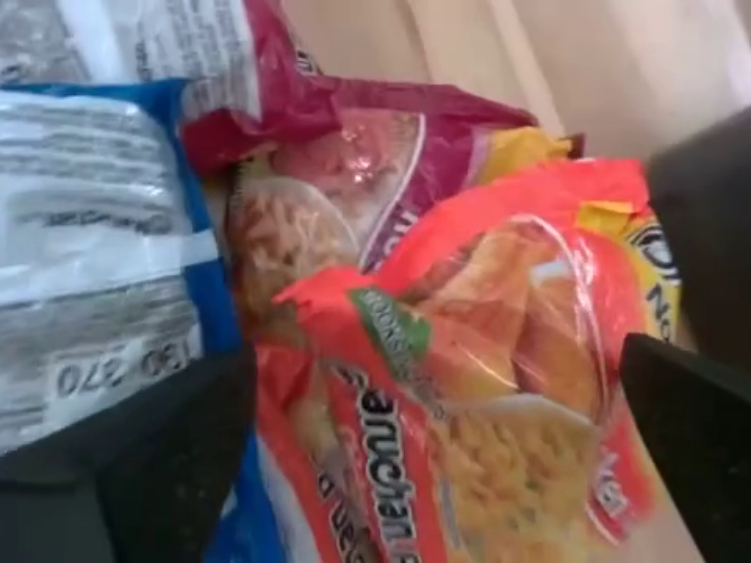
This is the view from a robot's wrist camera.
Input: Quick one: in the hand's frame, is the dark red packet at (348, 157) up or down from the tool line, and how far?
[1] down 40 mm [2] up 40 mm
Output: 2
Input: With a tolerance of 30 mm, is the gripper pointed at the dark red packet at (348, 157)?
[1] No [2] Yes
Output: 1
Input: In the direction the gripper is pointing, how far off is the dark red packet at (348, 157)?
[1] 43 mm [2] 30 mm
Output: 1
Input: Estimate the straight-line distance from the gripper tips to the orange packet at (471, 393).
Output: 8 mm
